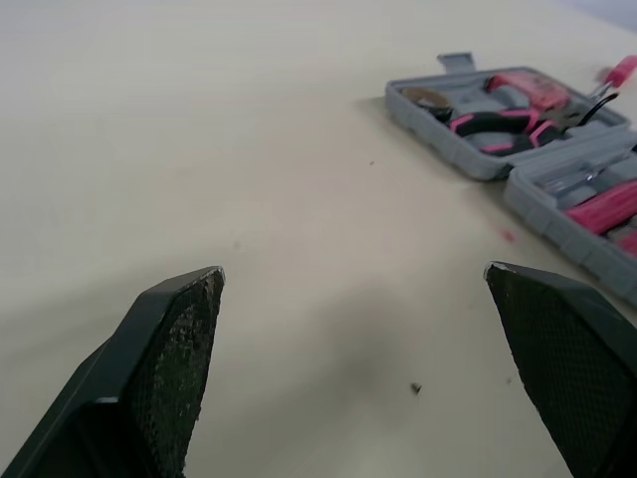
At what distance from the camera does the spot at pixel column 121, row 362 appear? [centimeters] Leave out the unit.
5.7
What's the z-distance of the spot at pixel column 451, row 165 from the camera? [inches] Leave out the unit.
10.6
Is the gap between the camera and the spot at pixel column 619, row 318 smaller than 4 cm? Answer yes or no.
no
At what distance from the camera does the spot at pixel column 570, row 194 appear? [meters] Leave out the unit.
0.248
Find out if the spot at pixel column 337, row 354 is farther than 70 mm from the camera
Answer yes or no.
yes
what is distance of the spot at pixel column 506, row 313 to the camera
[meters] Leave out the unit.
0.094
